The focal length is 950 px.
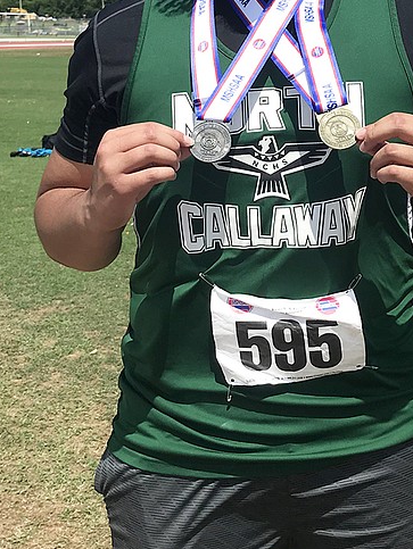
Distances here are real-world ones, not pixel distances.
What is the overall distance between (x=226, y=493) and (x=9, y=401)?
132 inches

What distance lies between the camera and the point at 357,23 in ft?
5.78

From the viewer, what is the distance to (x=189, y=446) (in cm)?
186

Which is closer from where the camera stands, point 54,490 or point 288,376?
point 288,376

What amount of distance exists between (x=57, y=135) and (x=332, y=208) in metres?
0.69

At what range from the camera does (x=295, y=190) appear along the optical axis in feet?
5.74

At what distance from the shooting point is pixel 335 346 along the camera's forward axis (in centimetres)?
180

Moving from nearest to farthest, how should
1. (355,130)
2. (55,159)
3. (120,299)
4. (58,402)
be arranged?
(355,130)
(55,159)
(58,402)
(120,299)

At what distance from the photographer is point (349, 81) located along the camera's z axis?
1749 millimetres

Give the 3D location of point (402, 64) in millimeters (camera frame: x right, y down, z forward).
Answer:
(373, -401, 1757)

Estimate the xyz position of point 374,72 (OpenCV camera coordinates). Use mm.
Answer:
(319, -383, 1750)

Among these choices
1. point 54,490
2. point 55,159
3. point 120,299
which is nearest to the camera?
point 55,159

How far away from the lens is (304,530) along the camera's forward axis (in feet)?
6.22

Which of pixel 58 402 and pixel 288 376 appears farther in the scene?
pixel 58 402

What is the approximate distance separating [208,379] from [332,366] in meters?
0.24

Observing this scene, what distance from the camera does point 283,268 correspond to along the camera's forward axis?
1776mm

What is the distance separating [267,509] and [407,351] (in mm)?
402

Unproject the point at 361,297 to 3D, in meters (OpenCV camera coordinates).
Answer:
(0.30, 0.04, 1.81)

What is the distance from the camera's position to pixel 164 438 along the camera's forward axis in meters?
1.88

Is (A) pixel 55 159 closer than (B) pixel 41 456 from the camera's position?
Yes

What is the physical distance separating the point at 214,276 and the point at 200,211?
0.13m

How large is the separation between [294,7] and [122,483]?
3.25ft

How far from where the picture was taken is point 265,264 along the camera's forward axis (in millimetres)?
1779
